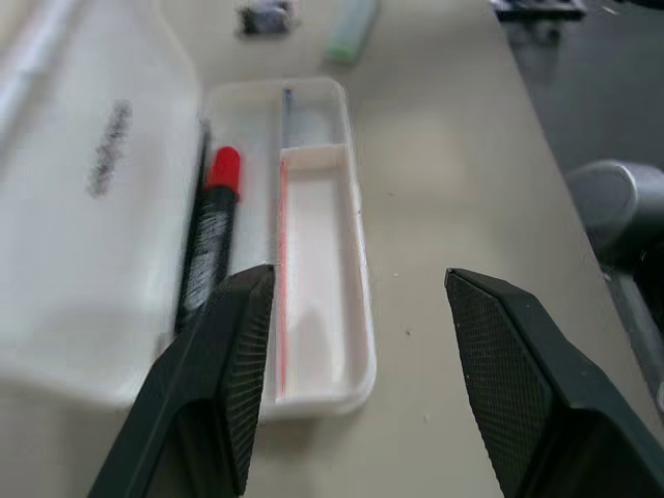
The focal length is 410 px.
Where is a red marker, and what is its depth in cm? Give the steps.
Position in the image: (209, 270)
Edges: (195, 235), (231, 242)
Size in the image = sqrt((231 - 195)**2 + (242 - 235)**2) = 37 px
Real size ~ 1.7 cm
Depth = focal length * real size / size in the image = 410 * 1.7 / 37 = 18.8 cm
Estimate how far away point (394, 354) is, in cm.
17.4
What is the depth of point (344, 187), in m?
0.21
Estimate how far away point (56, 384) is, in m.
0.12
